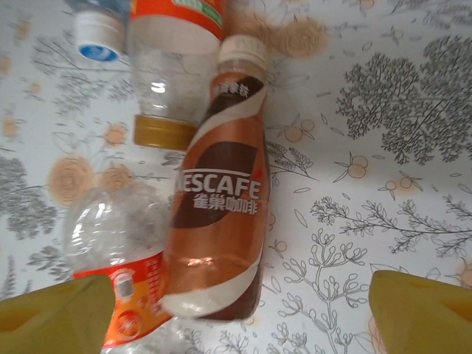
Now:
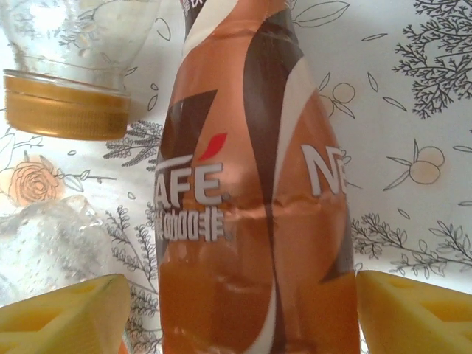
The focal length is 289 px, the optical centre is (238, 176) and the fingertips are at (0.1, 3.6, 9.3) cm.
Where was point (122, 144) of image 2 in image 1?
[174, 156]
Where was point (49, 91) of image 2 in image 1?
[159, 123]
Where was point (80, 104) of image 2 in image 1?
[174, 129]
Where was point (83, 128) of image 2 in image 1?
[174, 142]
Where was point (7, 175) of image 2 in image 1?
[98, 177]
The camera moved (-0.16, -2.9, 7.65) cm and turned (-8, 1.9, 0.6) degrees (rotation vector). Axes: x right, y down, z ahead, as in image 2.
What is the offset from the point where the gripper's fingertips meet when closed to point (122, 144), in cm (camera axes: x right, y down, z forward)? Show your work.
In image 1: (174, 156)
Lens distortion: small
Without the rotation = (174, 156) rotated by (8, -1.9, -0.6) degrees = (162, 115)
Shift in x = 162 - 122 = 40 px
Pixels from centre = 162 - 238 = -76 px
Depth = (focal length * move right - pixels from centre * move ahead) / shift = (289 * (-0.16) - (-76) * 7.65) / 40 = (-46.24 - (-581.4)) / 40 = 535.16 / 40 = 13.4 cm
Right of the camera = (x - centre x) * depth / focal length = (122 - 238) * 13.4 / 289 = -5.4 cm
Down from the camera = (y - centre y) * depth / focal length = (144 - 176) * 13.4 / 289 = -1.5 cm
From the fingertips = (right, down, depth) - fingertips = (-5.4, -1.5, 13.4) - (0.1, 3.6, 9.3) = (-5.5, -5.1, 4.1) cm
Would closing now pinch that exact spot? no
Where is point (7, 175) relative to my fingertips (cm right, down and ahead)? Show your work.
In image 1: (98, 177)
Lens distortion: small
Without the rotation = (98, 177) rotated by (8, -1.9, -0.6) degrees = (84, 138)
Shift in x = 84 - 7 = 77 px
Pixels from centre = 84 - 238 = -154 px
Depth = (focal length * move right - pixels from centre * move ahead) / shift = (289 * (-0.16) - (-154) * 7.65) / 77 = (-46.24 - (-1178.1)) / 77 = 1131.86 / 77 = 14.7 cm
Right of the camera ≈ -11.9 cm
Down from the camera ≈ 0.0 cm
From the fingertips = (right, down, depth) - fingertips = (-11.9, 0.0, 14.7) - (0.1, 3.6, 9.3) = (-12.0, -3.6, 5.4) cm
Would closing now pinch that exact spot? no
